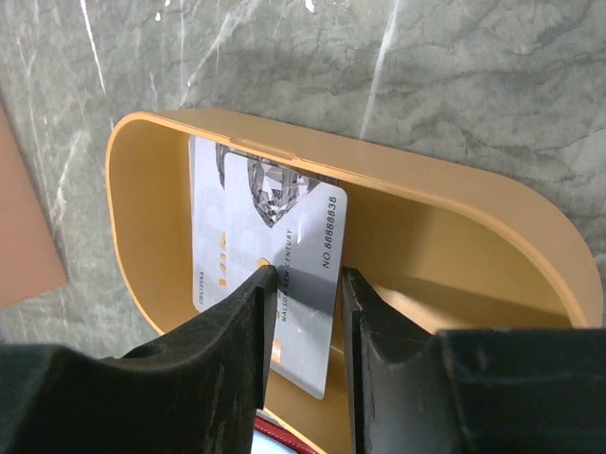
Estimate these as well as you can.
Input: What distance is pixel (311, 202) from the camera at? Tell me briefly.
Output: Roughly 5.1 inches.
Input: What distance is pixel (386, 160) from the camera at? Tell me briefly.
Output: Roughly 4.6 inches.
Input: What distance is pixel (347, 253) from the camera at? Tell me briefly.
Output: Roughly 6.1 inches.
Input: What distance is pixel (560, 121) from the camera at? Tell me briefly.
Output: Roughly 4.2 inches.
